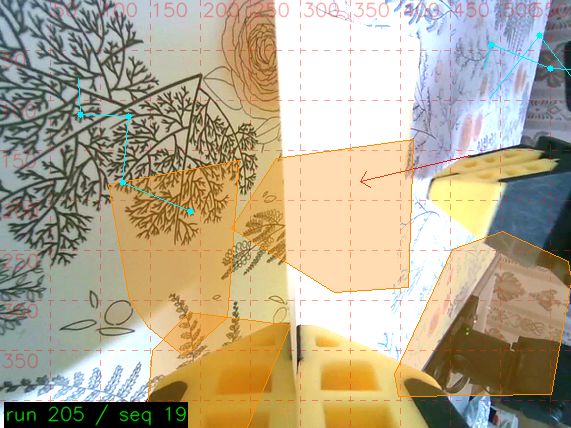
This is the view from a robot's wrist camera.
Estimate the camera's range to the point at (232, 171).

Approximately 11.2 cm.

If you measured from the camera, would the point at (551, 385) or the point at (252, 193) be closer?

The point at (252, 193).

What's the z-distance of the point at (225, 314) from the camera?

Approximately 12.4 cm.

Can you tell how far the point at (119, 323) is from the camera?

Approximately 9.3 cm.

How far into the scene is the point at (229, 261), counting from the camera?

Approximately 12.0 cm.

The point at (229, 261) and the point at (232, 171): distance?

Approximately 3.1 cm.

